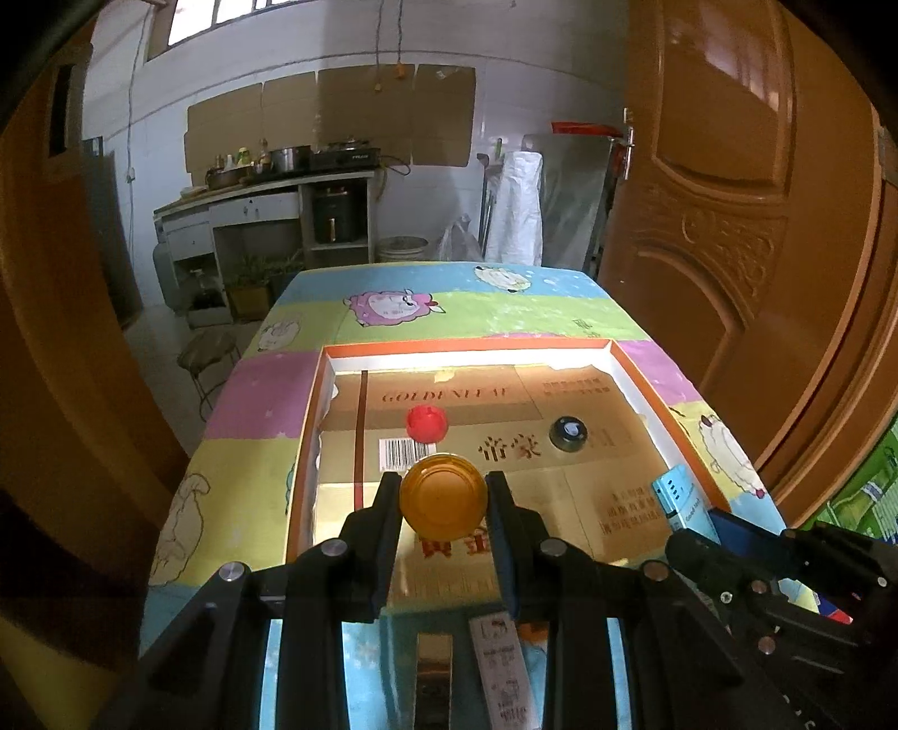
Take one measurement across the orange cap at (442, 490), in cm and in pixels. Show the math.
True size ~ 3.0 cm
Edge pixels: (437, 454), (449, 542)
Size in the image = sqrt((449 - 437)**2 + (542 - 454)**2) = 89 px
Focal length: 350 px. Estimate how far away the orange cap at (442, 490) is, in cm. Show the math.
Depth = focal length * true size / size in the image = 350 * 3.0 / 89 = 11.8 cm
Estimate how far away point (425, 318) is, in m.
0.419
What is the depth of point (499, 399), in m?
0.303
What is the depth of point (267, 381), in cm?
31.2
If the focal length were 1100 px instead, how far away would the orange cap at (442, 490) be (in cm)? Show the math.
Depth = focal length * true size / size in the image = 1100 * 3.0 / 89 = 37.1 cm
